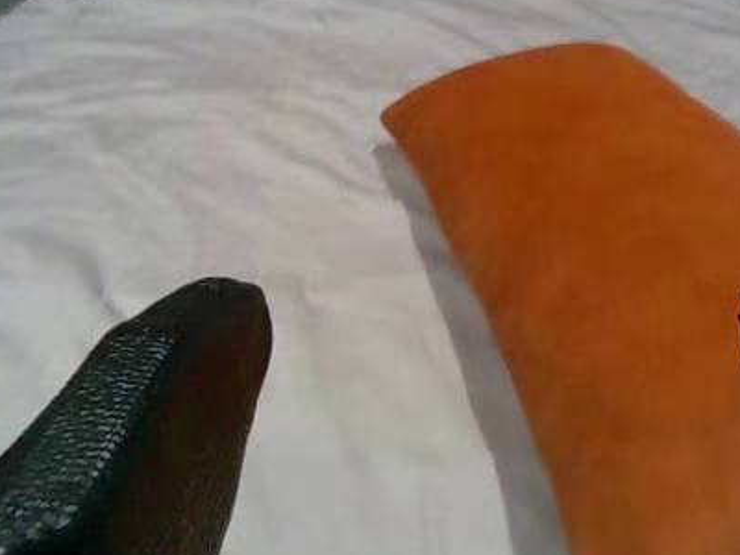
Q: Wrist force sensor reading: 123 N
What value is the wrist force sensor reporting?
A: 123 N
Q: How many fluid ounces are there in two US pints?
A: There are 32 US fluid ounces in two US pints.
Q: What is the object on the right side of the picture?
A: It looks like an orange pillow or cushion.
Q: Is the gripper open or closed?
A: It isn't possible to tell from this photo, because not enough of the gripper is in view.
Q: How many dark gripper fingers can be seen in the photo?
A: One dark finger can be seen.
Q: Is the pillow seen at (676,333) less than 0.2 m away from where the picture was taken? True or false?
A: false
